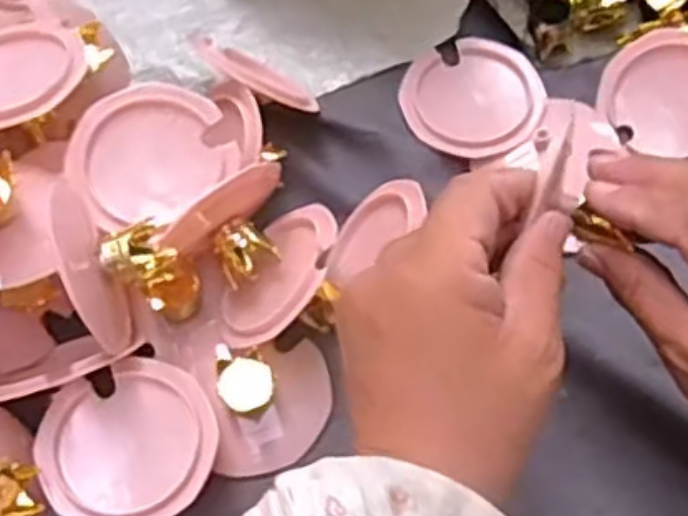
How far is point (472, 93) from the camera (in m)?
0.521
